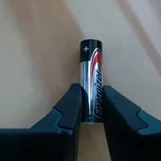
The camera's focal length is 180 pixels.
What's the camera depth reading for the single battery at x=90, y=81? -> 10cm
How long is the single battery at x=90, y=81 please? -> 5cm
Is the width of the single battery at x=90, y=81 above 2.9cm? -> no
